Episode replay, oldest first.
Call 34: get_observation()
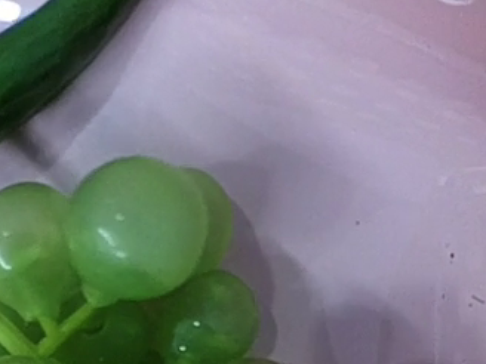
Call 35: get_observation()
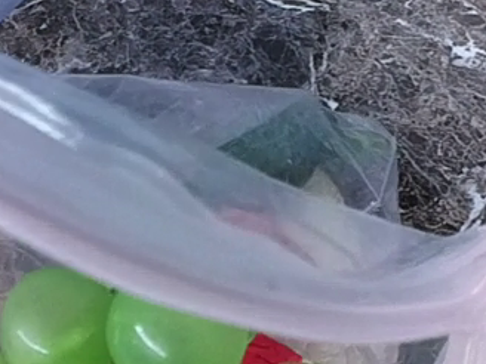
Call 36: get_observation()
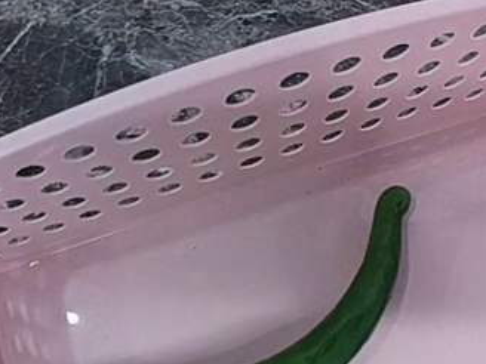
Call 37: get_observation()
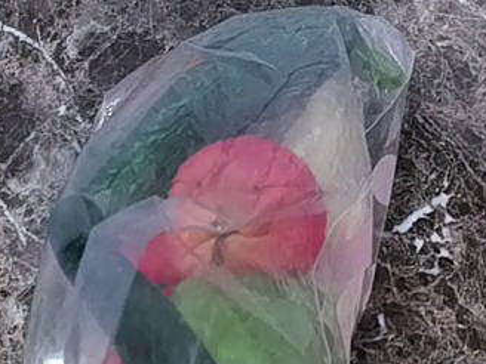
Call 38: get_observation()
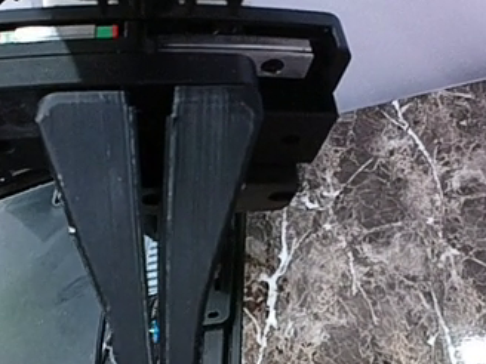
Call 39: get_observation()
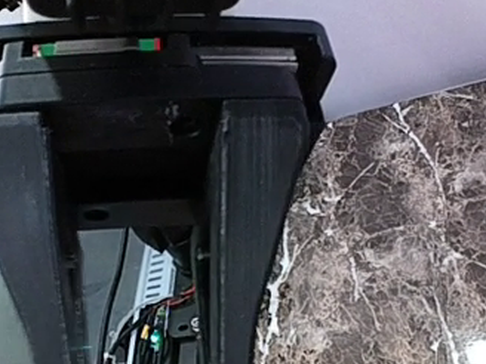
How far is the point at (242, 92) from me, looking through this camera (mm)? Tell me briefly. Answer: Estimated at 113 mm.
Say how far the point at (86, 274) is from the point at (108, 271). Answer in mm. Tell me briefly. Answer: The distance is about 34 mm.
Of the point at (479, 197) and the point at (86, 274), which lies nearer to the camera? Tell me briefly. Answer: The point at (479, 197) is nearer the lens.
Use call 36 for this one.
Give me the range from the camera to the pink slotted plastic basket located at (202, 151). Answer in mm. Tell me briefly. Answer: 151 mm from the camera.
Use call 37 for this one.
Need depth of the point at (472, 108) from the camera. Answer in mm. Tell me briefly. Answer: Roughly 292 mm.
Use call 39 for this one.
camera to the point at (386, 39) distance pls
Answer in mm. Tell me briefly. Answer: I'd say 556 mm.
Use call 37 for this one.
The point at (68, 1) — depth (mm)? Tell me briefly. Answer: About 402 mm from the camera.
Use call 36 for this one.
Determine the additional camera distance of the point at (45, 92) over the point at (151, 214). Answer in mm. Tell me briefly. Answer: Looks like 29 mm.
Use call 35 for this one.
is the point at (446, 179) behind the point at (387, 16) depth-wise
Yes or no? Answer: no
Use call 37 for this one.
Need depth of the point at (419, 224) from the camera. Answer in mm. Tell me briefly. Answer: The point at (419, 224) sits about 280 mm away.
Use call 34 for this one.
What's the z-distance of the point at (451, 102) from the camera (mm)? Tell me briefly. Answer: The camera is 103 mm from the point at (451, 102).
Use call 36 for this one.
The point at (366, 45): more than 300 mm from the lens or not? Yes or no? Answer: no
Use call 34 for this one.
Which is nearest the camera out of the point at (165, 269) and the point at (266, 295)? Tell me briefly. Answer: The point at (165, 269) is the nearer one.
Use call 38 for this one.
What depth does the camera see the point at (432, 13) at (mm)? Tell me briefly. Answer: Maybe 534 mm.
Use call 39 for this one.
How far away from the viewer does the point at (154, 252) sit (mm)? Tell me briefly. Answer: Approximately 581 mm.
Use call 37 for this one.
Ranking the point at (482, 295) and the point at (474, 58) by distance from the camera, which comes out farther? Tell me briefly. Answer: The point at (474, 58) is further.
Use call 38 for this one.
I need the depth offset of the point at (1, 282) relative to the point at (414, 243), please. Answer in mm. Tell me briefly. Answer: The point at (1, 282) sits 187 mm further back.
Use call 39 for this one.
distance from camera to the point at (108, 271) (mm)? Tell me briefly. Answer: Its depth is about 591 mm.
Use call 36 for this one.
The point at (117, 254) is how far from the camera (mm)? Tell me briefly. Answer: Estimated at 188 mm.
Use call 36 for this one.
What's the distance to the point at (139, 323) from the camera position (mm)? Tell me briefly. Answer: 182 mm.
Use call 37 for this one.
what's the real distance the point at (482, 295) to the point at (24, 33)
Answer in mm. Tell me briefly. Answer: My estimate is 406 mm.
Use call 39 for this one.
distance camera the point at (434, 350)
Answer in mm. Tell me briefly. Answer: Somewhere near 382 mm.
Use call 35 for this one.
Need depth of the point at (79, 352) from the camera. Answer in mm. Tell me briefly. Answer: I'd estimate 84 mm.
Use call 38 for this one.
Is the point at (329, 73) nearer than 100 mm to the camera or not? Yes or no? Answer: no
